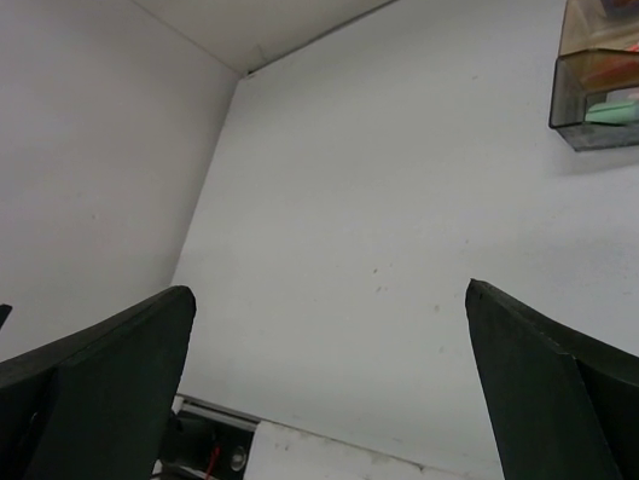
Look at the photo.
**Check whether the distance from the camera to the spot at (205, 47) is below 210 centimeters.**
Yes.

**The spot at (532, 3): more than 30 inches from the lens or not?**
No.

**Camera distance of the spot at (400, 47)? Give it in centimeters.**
74.3

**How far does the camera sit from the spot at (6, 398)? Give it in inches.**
2.8

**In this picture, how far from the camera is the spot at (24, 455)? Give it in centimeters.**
7.6

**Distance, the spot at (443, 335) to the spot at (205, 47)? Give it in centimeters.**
88.4

